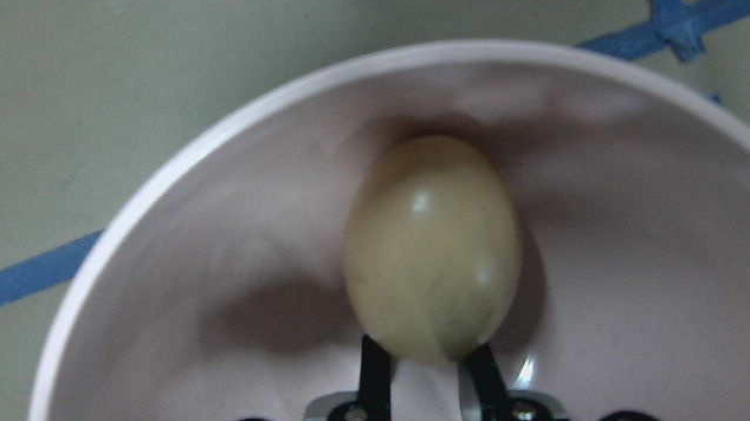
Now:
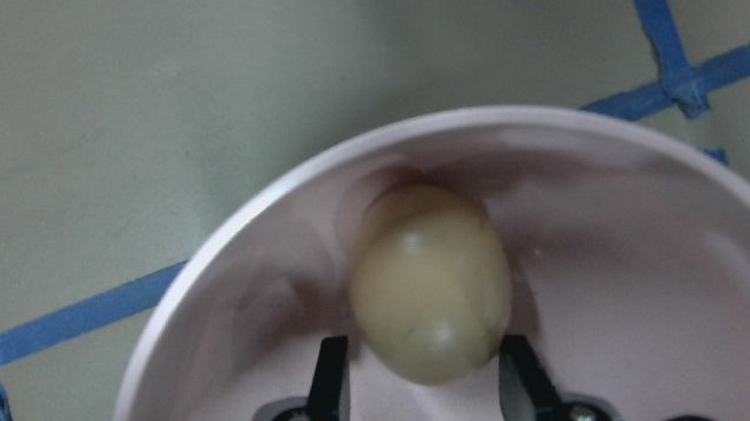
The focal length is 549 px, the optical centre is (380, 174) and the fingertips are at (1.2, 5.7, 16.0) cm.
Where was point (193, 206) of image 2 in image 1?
[145, 157]
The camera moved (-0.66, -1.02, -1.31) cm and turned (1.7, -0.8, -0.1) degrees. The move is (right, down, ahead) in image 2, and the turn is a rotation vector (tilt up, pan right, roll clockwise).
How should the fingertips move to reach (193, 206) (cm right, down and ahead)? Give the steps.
In image 1: (145, 157)
Lens distortion: small
Corrected for the turn = (145, 157) rotated by (-1.7, 0.8, 0.1) degrees = (154, 173)
Disparity in x = 154 - 193 = -39 px
Pixels from centre = 154 - 380 = -226 px
Depth = (focal length · move right - pixels from centre · move ahead) / disparity = (549 · (-0.66) - (-226) · (-1.31)) / (-39) = (-362.34 - 296.06) / (-39) = -658.4 / (-39) = 16.9 cm
Right of the camera = (x - centre x) · depth / focal length = (193 - 380) · 16.9 / 549 = -5.8 cm
Down from the camera = (y - centre y) · depth / focal length = (206 - 174) · 16.9 / 549 = 1.0 cm
From the fingertips = (right, down, depth) - fingertips = (-5.8, 1.0, 16.9) - (1.2, 5.7, 16.0) = (-7.0, -4.7, 0.9) cm
Between the fingers? no
